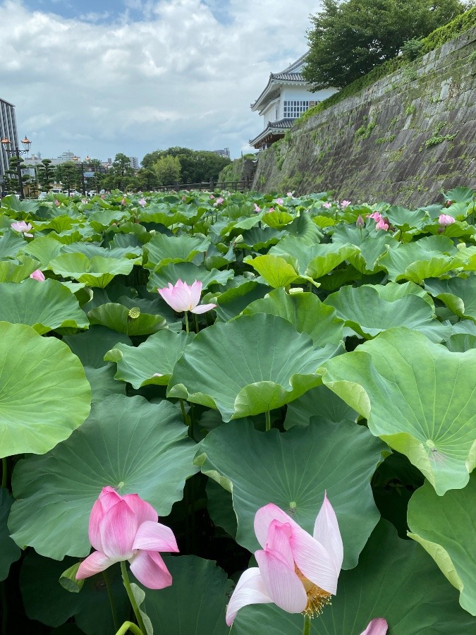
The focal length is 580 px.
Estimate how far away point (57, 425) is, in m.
1.099
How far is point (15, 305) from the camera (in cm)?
119.5
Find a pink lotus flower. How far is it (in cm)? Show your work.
Location: (291, 564)
Edge pixels: (230, 624), (335, 514)
Apparent span = sqrt((335 - 230)^2 + (624 - 514)^2) = 152 px
Actual span: about 27.3 cm
Distance from the camera = focal length * actual span / apparent span = 580 * 27.3 / 152 = 104.2 cm
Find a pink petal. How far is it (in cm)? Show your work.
Location: (329, 533)
Edge pixels: (324, 492), (338, 574)
Apparent span = sqrt((338 - 324)^2 + (574 - 492)^2) = 83 px
Actual span: about 15.0 cm
Distance from the camera = focal length * actual span / apparent span = 580 * 15.0 / 83 = 104.8 cm
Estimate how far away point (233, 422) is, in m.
1.096
